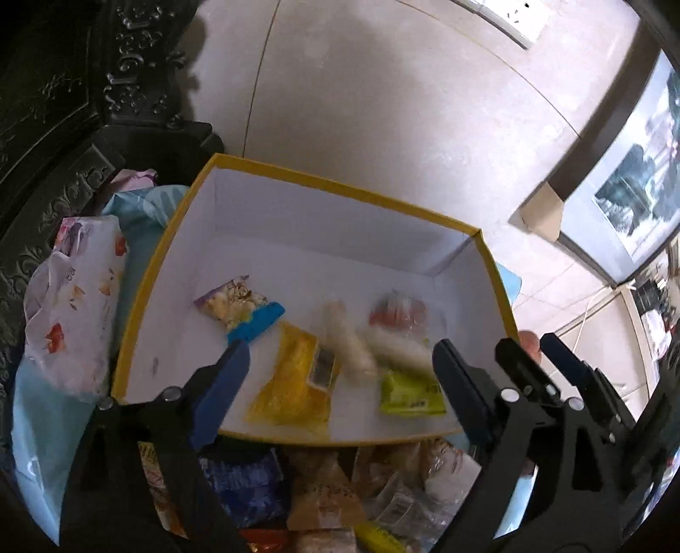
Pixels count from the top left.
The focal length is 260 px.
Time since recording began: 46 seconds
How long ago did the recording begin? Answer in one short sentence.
The recording began 46 seconds ago.
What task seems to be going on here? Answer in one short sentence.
Packaged snacks seem to be being moved into or out of an open box.
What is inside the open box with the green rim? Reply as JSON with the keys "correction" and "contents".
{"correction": "the rim is yellow, not green", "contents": "several small packaged items"}
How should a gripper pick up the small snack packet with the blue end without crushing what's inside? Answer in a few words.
Pinch it gently by the edge
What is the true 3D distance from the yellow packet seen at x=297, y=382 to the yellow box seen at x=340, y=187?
Just about 0.185 m.
